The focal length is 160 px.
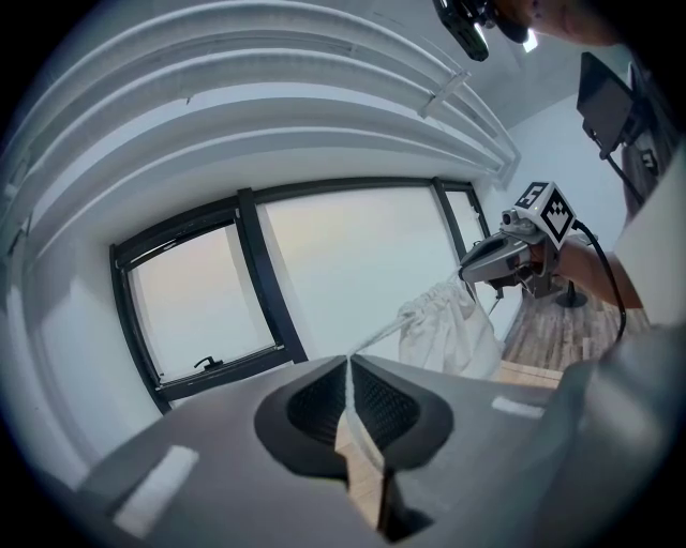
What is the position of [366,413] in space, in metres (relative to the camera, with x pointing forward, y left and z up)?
(0.087, -0.015, -0.091)

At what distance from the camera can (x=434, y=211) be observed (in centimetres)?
135.4

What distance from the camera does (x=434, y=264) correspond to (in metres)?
1.273

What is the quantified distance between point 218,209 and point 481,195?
8.726ft

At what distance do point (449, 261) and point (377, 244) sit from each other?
814 mm

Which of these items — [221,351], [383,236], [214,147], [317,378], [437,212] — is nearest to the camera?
[317,378]

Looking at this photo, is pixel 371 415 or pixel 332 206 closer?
pixel 371 415

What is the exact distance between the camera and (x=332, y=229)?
0.973m

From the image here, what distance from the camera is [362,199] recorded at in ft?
3.507

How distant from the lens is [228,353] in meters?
0.697

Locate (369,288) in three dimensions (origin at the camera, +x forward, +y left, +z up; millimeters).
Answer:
(1028, -163, -79)

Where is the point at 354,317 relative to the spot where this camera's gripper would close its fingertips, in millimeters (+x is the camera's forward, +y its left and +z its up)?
(865, -56, -201)

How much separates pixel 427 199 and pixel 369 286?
104.3 centimetres

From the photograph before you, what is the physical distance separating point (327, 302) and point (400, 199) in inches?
39.05

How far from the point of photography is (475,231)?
5.245 ft

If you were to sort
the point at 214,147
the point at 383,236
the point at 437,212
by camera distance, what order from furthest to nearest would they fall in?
1. the point at 437,212
2. the point at 383,236
3. the point at 214,147

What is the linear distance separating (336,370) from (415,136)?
4.798 feet

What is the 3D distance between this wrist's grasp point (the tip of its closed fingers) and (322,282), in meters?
0.828

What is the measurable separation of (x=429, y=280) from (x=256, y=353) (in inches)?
51.22

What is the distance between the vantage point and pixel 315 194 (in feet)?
3.106

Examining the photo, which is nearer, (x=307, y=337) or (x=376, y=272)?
(x=307, y=337)

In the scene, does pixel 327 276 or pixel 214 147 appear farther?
pixel 327 276

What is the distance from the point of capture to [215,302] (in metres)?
0.697

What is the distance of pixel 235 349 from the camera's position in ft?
2.339

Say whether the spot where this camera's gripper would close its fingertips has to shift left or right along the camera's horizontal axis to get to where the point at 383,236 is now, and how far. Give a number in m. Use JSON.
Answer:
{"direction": "right", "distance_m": 0.269}

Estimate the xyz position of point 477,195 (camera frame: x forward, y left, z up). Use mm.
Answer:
(1608, -1725, 1049)

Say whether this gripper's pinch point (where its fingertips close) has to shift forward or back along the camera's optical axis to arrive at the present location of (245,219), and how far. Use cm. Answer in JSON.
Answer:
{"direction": "forward", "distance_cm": 60.1}
